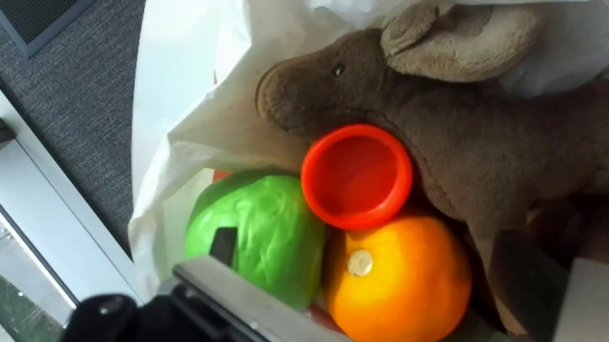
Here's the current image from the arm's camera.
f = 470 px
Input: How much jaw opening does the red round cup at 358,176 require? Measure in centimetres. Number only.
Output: 5
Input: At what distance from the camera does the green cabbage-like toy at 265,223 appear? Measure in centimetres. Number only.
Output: 22
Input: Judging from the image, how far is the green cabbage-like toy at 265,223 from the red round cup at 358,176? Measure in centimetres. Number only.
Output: 5
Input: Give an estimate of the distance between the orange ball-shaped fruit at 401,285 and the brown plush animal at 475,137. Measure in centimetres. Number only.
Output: 7
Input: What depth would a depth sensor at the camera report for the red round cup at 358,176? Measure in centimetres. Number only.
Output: 22
